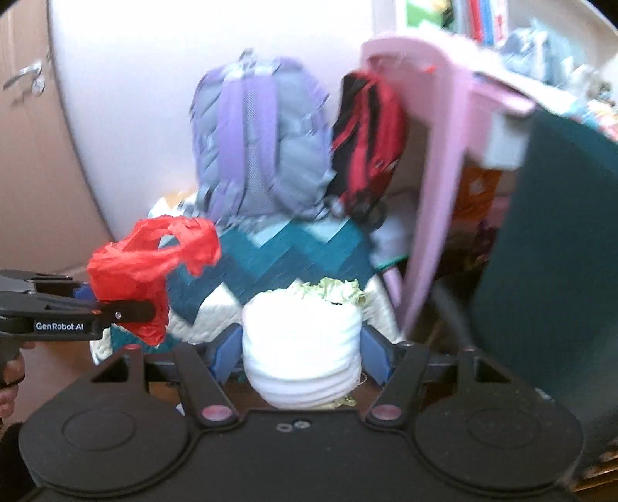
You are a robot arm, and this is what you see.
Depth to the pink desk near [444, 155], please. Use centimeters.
33.2
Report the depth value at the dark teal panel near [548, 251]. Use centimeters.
17.8
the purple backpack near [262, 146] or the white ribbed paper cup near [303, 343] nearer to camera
white ribbed paper cup
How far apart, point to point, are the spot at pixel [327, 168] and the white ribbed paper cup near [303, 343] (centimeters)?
57.5
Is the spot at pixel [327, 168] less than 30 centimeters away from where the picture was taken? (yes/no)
no
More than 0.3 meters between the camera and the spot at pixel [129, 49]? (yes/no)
yes
